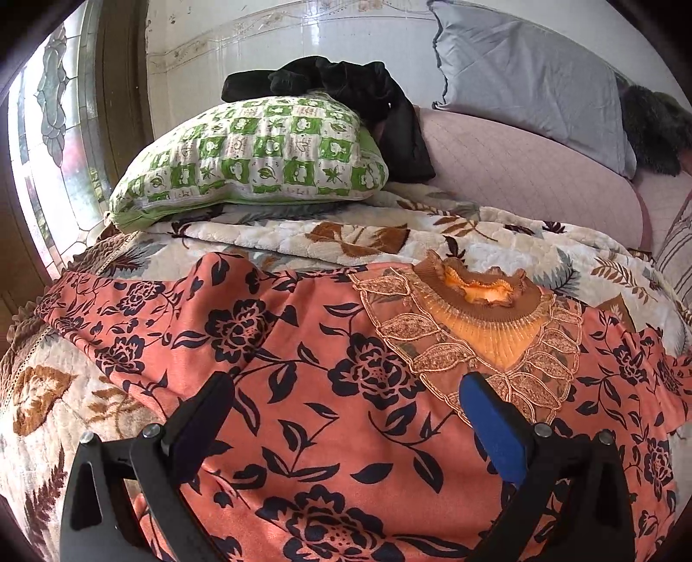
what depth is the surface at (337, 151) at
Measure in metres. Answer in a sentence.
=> The surface at (337, 151) lies at roughly 0.328 metres from the camera.
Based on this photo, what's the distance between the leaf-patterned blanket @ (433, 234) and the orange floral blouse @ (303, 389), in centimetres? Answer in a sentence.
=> The leaf-patterned blanket @ (433, 234) and the orange floral blouse @ (303, 389) are 26.3 centimetres apart.
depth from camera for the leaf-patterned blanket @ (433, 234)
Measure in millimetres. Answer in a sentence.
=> Measured from the camera, the leaf-patterned blanket @ (433, 234) is 335 millimetres away.
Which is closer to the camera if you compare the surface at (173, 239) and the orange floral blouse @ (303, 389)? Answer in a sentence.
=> Of the surface at (173, 239) and the orange floral blouse @ (303, 389), the camera is closer to the orange floral blouse @ (303, 389).
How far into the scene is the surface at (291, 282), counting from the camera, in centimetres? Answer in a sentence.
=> Measured from the camera, the surface at (291, 282) is 26.3 centimetres away.
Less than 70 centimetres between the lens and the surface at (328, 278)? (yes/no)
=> yes
